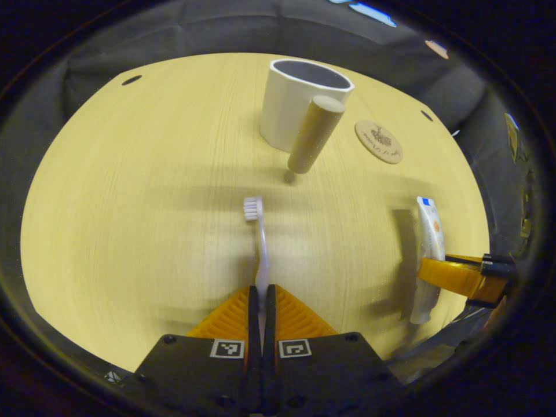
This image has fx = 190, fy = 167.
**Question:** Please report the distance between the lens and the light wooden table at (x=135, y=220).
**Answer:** About 15.8cm from the camera.

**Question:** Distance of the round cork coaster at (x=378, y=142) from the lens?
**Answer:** 27.1cm or so.

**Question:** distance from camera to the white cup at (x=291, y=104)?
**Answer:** That's 15.1cm.

